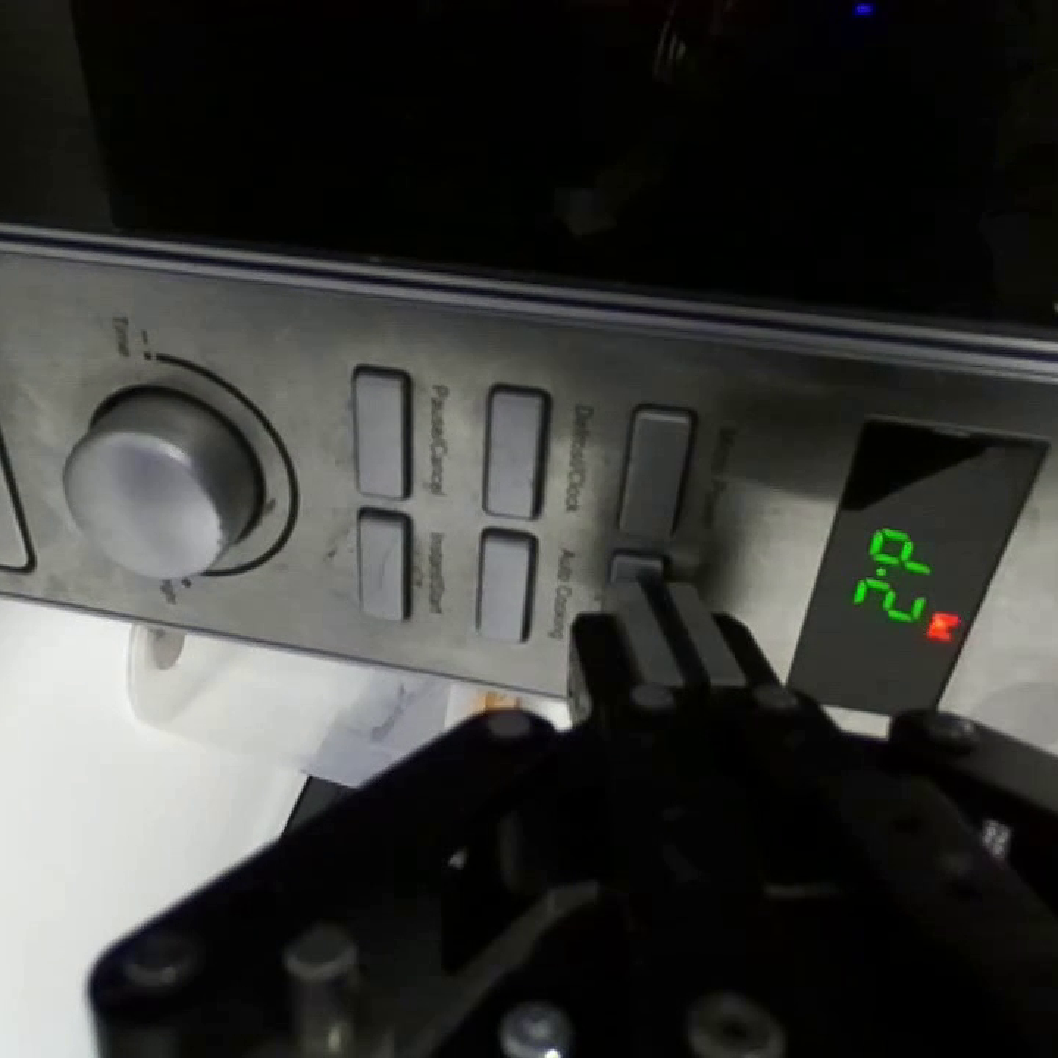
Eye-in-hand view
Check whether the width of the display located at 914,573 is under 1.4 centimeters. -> No.
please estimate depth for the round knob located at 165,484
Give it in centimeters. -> 17.4 centimeters.
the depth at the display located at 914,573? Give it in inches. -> 6.3 inches.
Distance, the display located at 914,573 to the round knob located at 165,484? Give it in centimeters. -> 11.7 centimeters.
